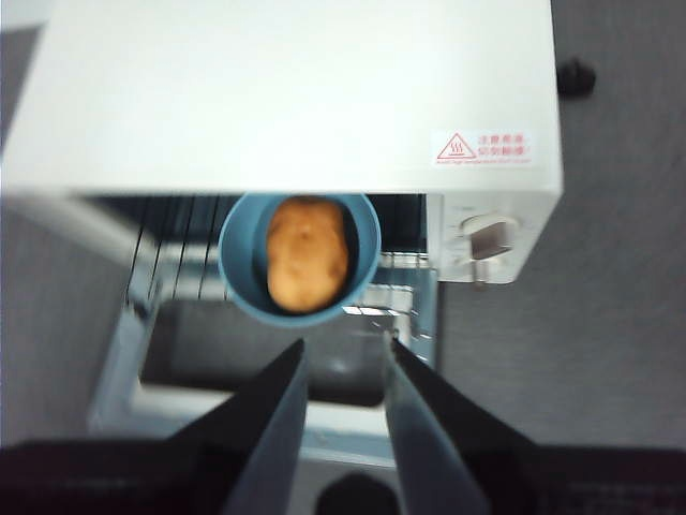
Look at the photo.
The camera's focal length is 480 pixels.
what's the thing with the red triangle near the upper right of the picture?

it's a warning sticker about hot surfaces.

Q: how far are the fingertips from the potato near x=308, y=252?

approximately 21.0 cm

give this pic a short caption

gripper over a bowl in a toaster oven

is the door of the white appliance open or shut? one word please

open

